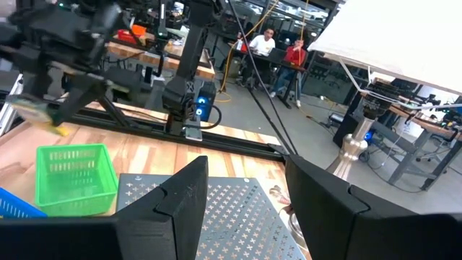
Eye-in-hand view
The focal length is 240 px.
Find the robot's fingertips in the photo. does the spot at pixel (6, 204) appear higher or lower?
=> lower
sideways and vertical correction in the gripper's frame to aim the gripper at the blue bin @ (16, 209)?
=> 29.3 centimetres left, 15.4 centimetres down
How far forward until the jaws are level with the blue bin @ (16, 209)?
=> 15.7 centimetres
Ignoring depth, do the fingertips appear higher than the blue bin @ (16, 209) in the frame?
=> yes
